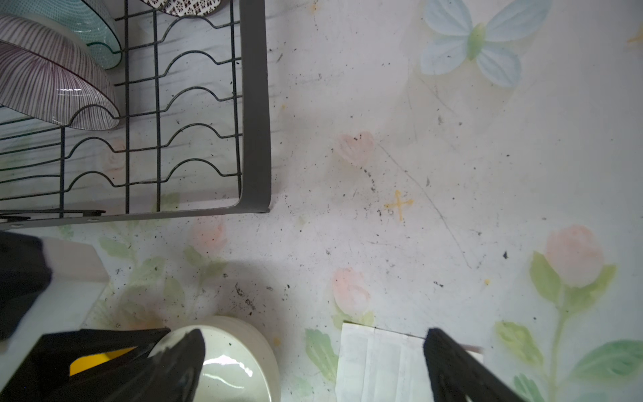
Operator: Along the gripper's pointing direction, would the black dish rack at (255, 104) lie beyond a 80 mm advance? Return a boolean.
Robot: True
Operator: I need the distance between the fingertips and the pink lined bowl at (52, 87).
Robot: Approximately 366 mm.
Operator: In order to align with the black dish rack at (255, 104), should the arm translate left or right?
Robot: Left.
